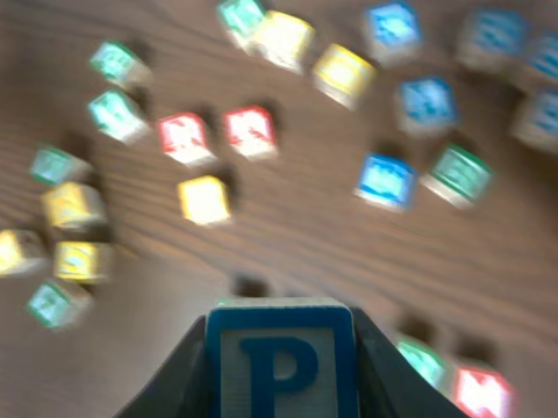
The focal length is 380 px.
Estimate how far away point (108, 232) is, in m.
0.343
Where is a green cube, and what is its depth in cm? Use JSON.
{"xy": [419, 354], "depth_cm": 26.5}
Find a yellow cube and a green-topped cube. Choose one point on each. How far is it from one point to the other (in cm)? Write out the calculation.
Yellow cube: at (204, 202), depth ~ 30.1 cm
Green-topped cube: at (114, 109), depth ~ 32.3 cm
Gap in the image plane ~ 11.4 cm
Depth gap = 32.3 - 30.1 = 2.2 cm
Total distance = sqrt(gap in the image plane**2 + depth gap**2) = sqrt(11.4**2 + 2.2**2) = 11.6 cm
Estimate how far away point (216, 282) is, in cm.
32.3
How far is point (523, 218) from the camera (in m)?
0.293
